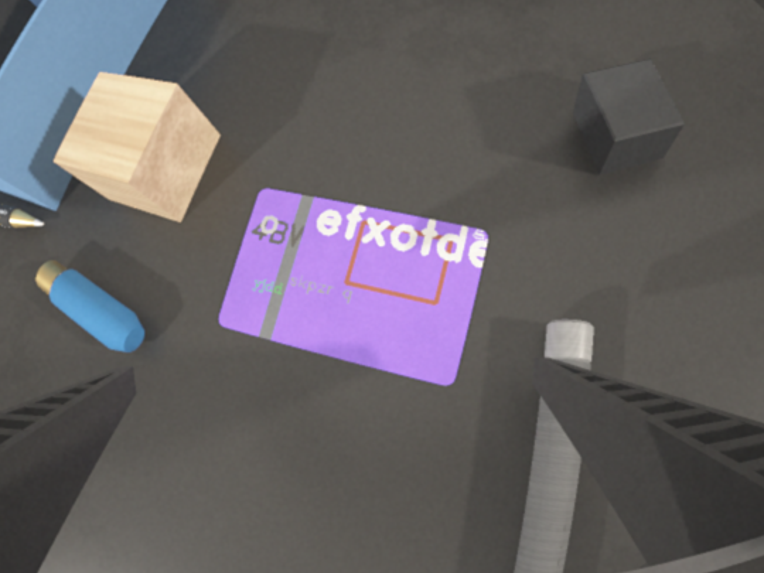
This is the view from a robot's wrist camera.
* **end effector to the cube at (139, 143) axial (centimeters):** 5.5
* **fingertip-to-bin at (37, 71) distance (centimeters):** 17.2
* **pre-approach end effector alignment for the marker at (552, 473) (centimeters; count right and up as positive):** (6.4, -3.2)
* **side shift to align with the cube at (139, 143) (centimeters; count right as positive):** -6.6
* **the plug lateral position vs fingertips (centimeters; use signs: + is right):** -9.0
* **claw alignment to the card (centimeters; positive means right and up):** (0.8, 1.4)
